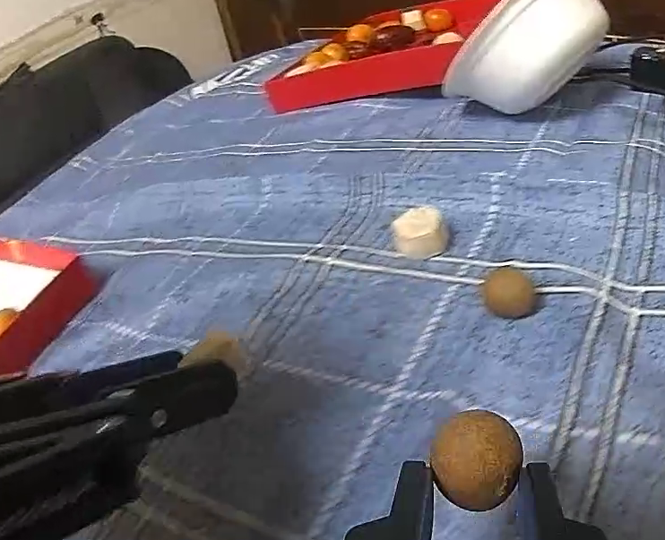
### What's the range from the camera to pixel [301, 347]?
I'd say 24.2 centimetres.

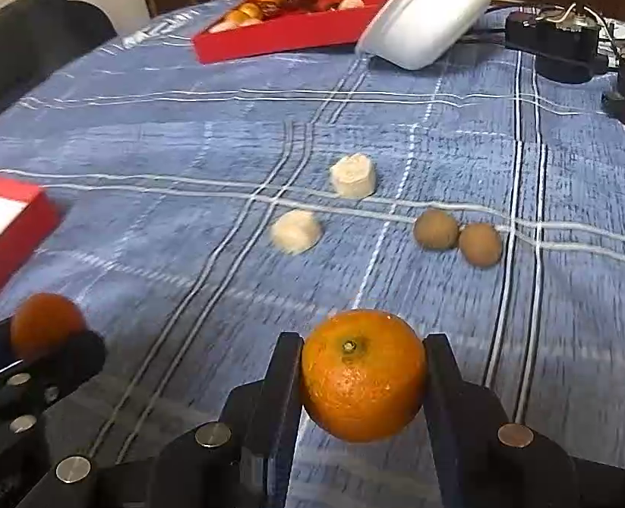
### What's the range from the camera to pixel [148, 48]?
I'd say 57.2 centimetres.

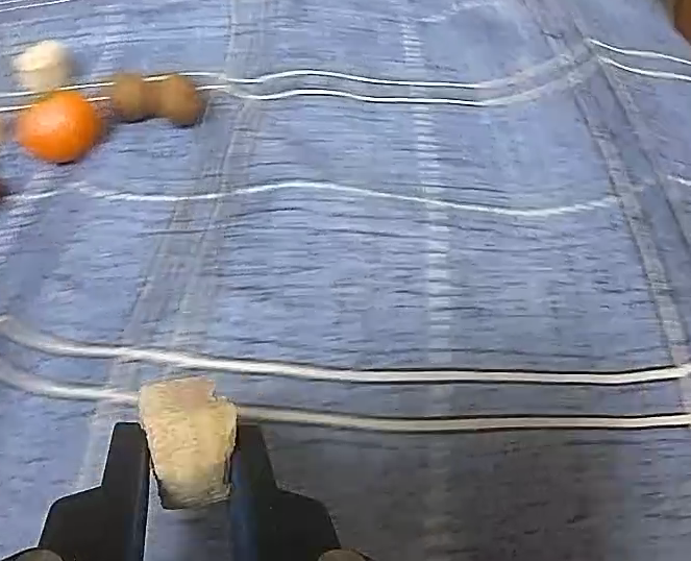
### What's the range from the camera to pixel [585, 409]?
I'd say 15.5 centimetres.

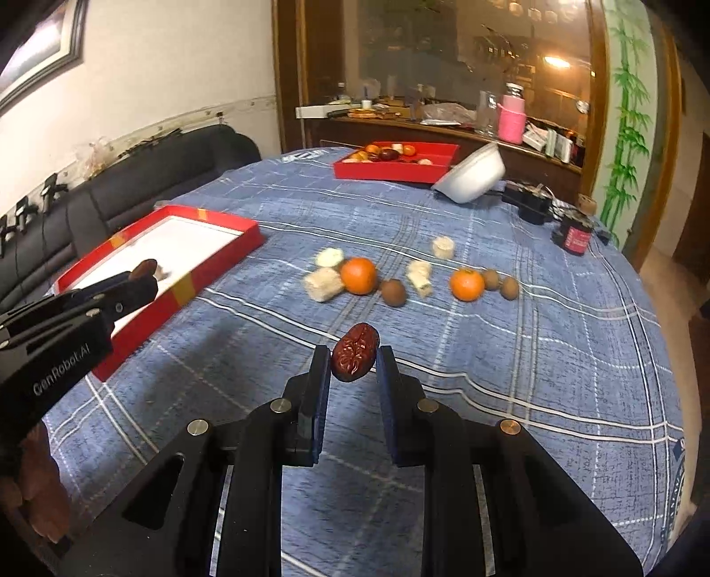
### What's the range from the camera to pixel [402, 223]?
I'd say 35.8 centimetres.

